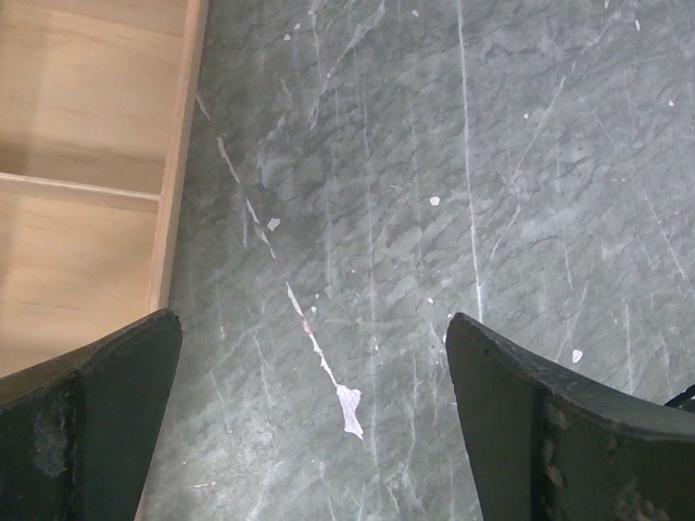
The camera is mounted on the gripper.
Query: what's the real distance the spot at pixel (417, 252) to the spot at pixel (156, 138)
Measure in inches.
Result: about 7.2 inches
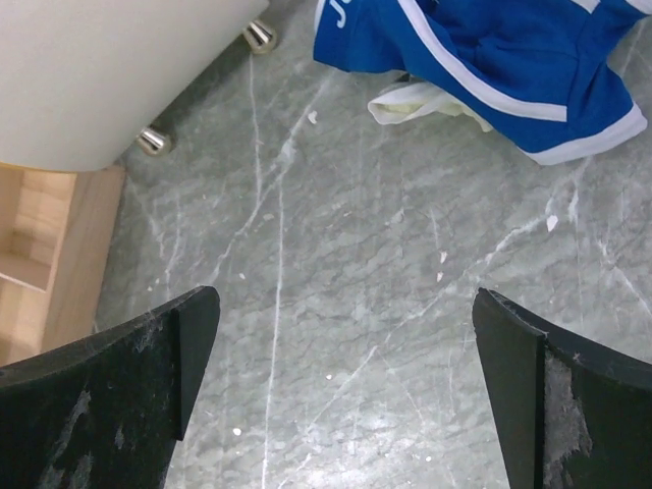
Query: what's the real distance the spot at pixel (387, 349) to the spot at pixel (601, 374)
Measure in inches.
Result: about 10.6 inches
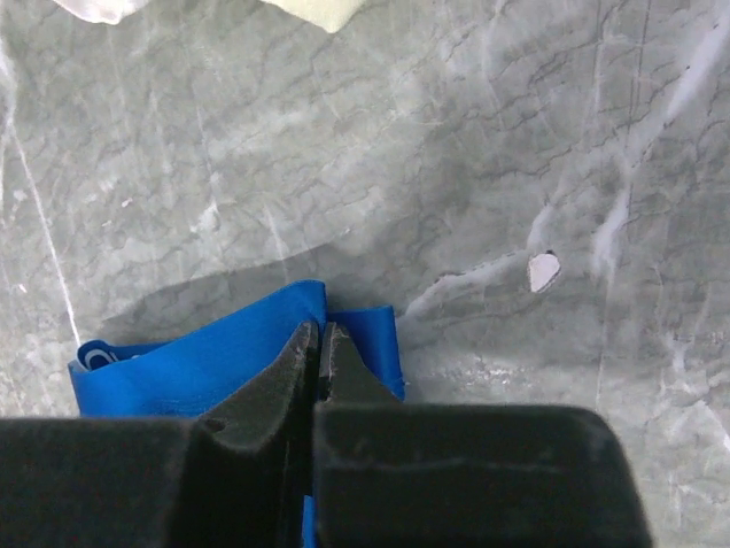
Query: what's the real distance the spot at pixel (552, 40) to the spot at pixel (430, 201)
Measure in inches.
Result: about 1.8 inches
